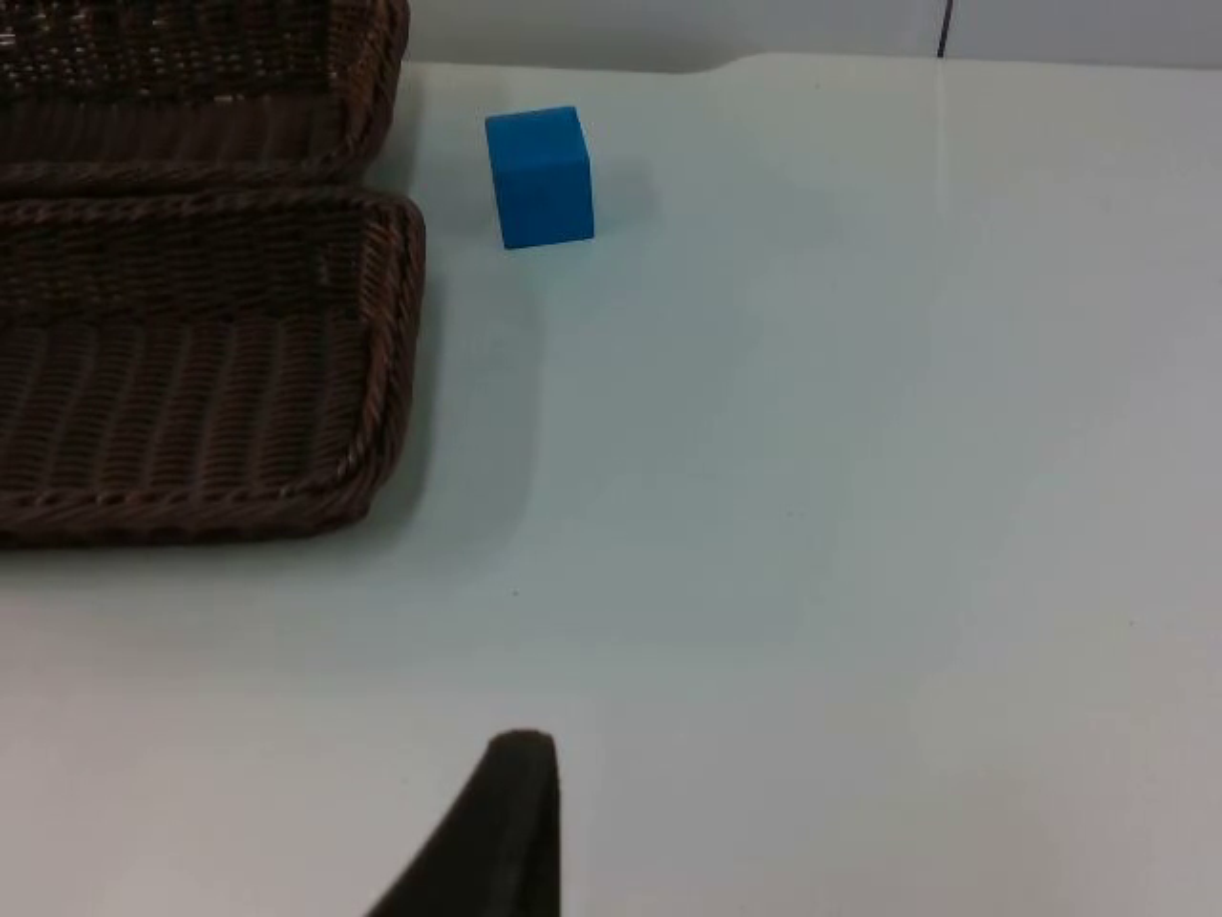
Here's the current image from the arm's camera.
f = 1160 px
What's the blue cube's width? (in centimeters) Roughly is fine. Leave out the unit.
Answer: 5
Checking: how far is the blue cube from my camera right now? (in centimeters) Roughly is fine. Leave out the unit.
Answer: 58
